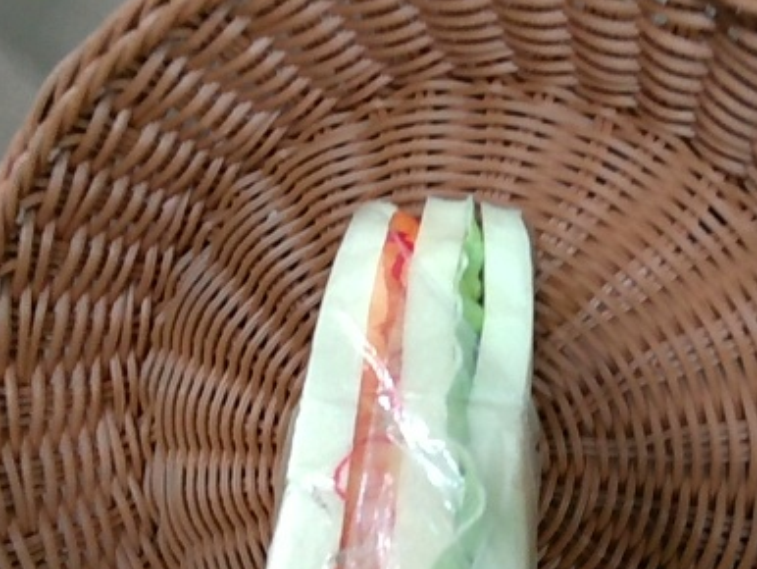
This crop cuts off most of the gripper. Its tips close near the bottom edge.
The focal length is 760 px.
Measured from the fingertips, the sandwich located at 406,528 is 21 millimetres away.
